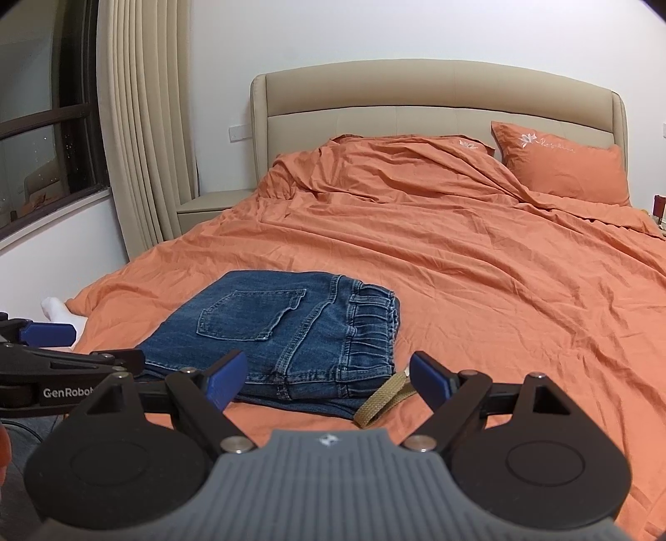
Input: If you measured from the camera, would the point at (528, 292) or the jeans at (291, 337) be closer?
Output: the jeans at (291, 337)
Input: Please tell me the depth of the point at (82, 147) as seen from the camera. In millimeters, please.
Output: around 1126 mm
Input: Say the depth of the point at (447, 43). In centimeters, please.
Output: around 103.9 cm
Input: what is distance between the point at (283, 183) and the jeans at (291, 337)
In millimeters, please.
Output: around 907 mm
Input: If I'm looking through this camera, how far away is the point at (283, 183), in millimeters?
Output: around 1147 mm
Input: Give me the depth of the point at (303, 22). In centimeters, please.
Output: around 114.6 cm
